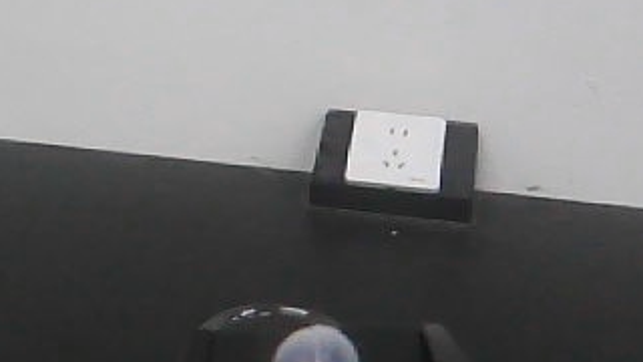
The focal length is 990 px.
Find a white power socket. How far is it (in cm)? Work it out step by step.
Location: (398, 149)
Edges: (350, 146), (442, 156)
Apparent size = √((442 − 350)² + (156 − 146)²) = 93 px
Physical size ≈ 8.5 cm
Distance from the camera = focal length × physical size / apparent size = 990 × 8.5 / 93 = 90.5 cm
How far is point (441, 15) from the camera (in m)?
0.914
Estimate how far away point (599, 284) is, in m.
0.772
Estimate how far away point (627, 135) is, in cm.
91.9
